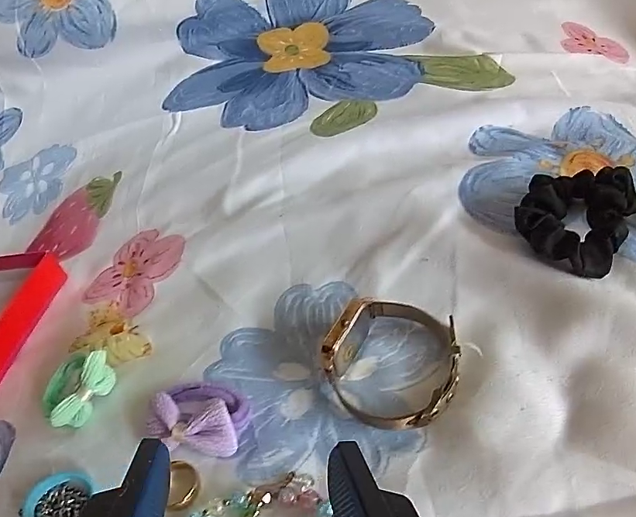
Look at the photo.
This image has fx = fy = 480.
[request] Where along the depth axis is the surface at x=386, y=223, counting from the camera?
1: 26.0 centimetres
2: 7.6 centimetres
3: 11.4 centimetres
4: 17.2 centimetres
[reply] 1
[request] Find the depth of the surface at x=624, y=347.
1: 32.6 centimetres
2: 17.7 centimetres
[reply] 2
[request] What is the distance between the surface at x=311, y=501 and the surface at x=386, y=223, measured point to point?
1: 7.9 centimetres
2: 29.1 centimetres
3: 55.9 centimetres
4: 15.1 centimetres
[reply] 4
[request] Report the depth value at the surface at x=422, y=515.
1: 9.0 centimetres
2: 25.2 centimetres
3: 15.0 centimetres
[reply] 3
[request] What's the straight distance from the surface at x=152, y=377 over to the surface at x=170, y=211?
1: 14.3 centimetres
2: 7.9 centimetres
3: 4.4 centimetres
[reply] 1
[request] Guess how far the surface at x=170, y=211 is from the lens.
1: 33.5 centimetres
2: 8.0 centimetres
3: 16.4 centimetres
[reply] 1
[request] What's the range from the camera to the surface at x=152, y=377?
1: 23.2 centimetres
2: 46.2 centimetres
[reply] 1
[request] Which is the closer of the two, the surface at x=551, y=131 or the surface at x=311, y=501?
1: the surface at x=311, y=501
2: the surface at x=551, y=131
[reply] 1
